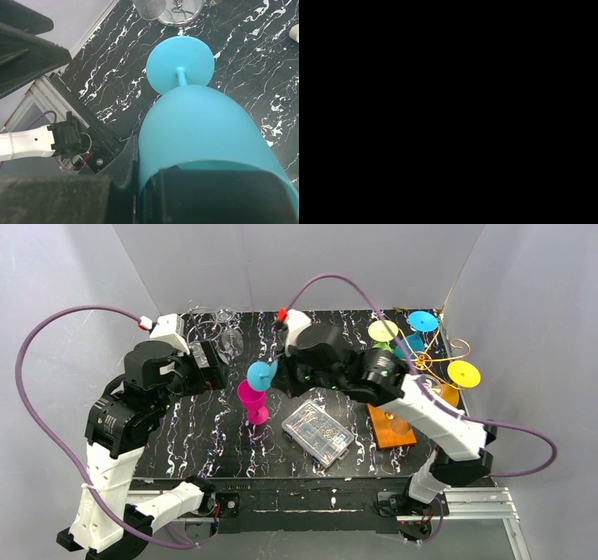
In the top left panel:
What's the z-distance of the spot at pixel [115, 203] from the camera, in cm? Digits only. 4.7
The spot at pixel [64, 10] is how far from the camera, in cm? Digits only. 62.9
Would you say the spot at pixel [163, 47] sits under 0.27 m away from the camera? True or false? True.
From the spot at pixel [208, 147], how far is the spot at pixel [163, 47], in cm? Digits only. 14.7
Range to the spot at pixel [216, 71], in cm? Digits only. 52.6
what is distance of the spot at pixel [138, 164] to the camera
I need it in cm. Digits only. 9.7
